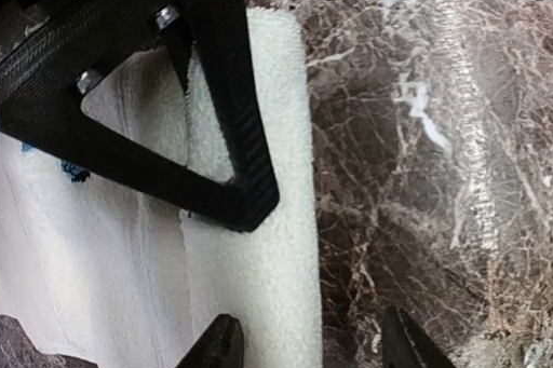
Q: How much farther forward along the approach axis is the white towel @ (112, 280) than the fingertips? [metres]
A: 0.033 m
Q: Relative to my fingertips, how far to the side is the white towel? [metres]
A: left 0.083 m
